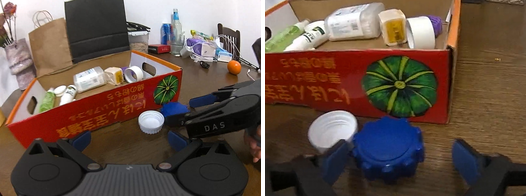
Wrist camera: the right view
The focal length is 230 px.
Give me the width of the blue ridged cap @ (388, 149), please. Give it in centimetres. About 4.8 centimetres
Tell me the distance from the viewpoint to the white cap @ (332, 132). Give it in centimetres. About 17.5 centimetres
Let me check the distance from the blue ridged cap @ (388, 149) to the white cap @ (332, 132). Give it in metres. About 0.058 metres
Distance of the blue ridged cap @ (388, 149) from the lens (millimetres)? About 143 millimetres
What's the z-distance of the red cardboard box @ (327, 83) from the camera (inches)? About 7.3 inches
